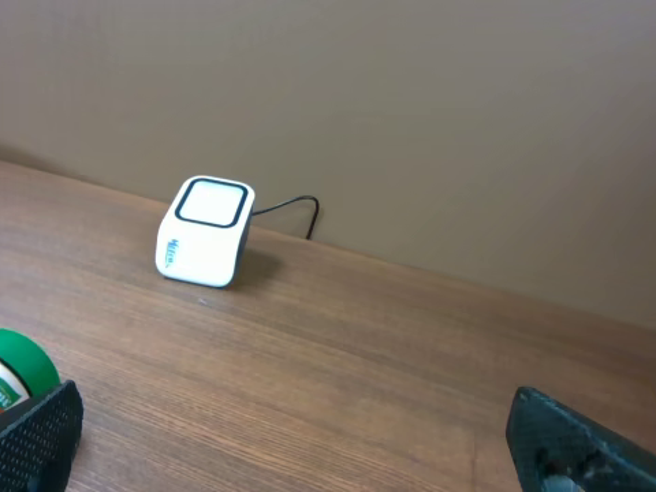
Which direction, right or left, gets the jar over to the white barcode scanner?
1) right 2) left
1
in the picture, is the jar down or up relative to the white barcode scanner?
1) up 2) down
2
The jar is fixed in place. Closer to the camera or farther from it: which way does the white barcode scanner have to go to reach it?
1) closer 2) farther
1
